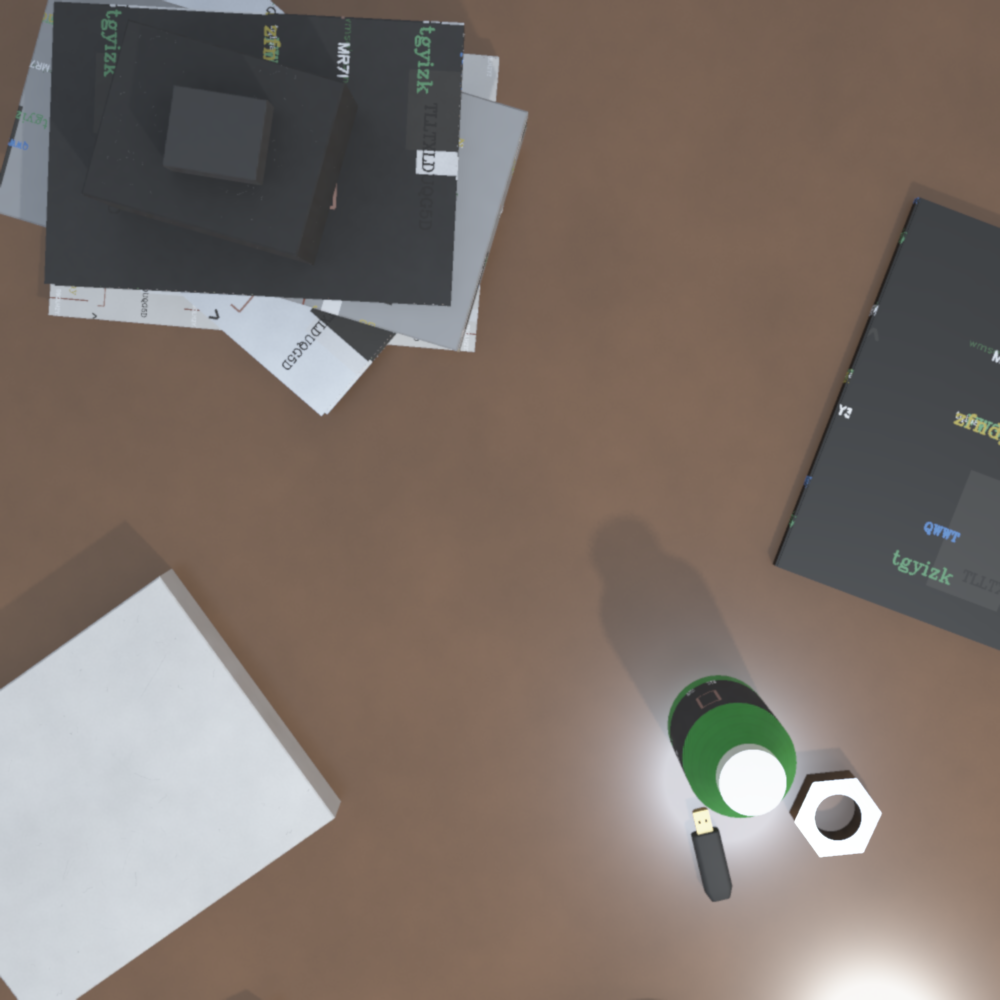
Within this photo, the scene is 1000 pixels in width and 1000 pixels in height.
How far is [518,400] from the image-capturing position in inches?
36.89

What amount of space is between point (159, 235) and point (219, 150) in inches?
4.08

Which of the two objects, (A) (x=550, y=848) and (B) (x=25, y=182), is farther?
(A) (x=550, y=848)

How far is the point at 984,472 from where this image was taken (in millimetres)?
930

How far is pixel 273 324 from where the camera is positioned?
2.926ft

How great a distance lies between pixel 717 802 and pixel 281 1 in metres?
0.452

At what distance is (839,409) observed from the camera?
0.927 meters

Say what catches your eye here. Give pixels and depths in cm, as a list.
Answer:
- bottle (731, 747): 83.4 cm

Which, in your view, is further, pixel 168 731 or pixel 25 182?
pixel 168 731

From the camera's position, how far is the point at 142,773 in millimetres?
915

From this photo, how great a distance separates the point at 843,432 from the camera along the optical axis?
92.8 cm

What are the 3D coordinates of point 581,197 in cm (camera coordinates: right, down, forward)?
(4.2, -15.4, 92.9)

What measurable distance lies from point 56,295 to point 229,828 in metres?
0.283

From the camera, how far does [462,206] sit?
82.8cm

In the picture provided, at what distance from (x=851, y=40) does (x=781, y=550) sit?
26.1 centimetres

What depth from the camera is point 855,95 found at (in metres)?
0.926

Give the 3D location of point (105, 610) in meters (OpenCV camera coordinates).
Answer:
(-0.205, 0.057, 0.945)

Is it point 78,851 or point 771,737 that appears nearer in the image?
point 771,737
